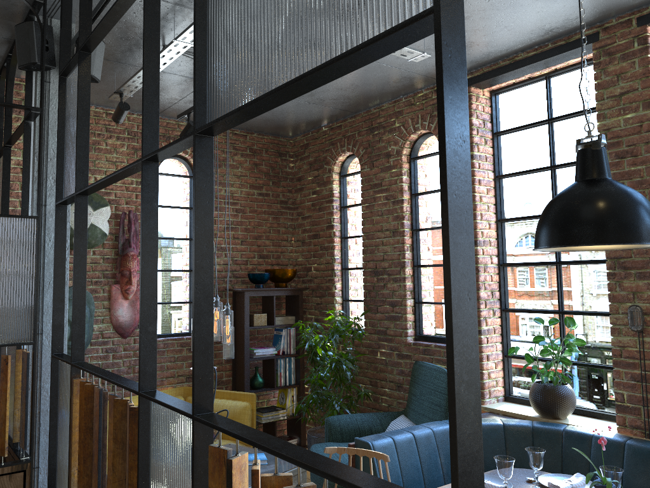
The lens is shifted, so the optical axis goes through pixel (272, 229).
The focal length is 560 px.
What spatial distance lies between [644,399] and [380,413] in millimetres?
1873

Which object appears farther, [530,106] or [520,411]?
[530,106]

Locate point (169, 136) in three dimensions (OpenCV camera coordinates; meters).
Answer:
(-0.99, -0.90, 5.39)

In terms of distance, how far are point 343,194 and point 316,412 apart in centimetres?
213

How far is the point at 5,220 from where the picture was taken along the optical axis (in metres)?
2.91

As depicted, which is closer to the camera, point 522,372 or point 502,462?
point 502,462

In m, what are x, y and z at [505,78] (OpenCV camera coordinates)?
(1.72, -1.12, 4.13)

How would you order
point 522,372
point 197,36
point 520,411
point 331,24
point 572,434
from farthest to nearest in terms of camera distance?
point 522,372
point 520,411
point 572,434
point 197,36
point 331,24

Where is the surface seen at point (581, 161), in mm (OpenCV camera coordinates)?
(1394, -306, 2522)

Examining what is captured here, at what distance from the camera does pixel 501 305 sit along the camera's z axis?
425cm

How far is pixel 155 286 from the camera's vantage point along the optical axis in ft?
5.28

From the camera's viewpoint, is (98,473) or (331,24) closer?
(331,24)

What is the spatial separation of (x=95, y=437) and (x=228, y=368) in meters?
3.69

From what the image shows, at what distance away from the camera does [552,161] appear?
4.00 metres

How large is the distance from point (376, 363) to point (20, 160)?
11.2 feet

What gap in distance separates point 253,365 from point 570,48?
391 cm

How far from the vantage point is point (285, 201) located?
6096mm

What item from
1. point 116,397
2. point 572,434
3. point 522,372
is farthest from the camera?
point 522,372

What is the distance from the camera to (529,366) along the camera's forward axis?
13.4 ft

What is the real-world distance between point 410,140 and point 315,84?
13.1 ft

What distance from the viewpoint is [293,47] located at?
1.07 m

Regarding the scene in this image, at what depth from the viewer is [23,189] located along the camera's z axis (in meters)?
3.20

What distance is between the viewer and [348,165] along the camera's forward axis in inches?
221
